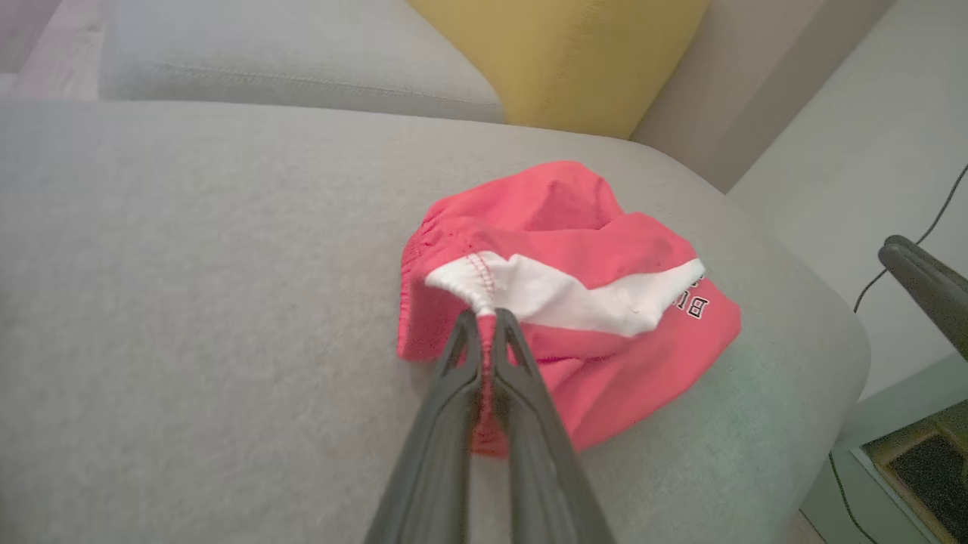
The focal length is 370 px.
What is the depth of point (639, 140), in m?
0.822
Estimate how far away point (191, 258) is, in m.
0.191
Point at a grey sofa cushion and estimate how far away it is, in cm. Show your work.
Pixel: (324, 54)
Endpoints: (105, 40), (469, 62)
Size in pixels = sqrt((469 - 105)^2 + (62 - 40)^2) = 365 px
Physical size: about 53.5 cm
Depth = focal length * physical size / size in pixels = 370 * 53.5 / 365 = 54.2 cm
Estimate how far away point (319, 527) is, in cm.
13.6
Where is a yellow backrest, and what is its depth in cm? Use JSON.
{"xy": [576, 57], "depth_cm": 61.9}
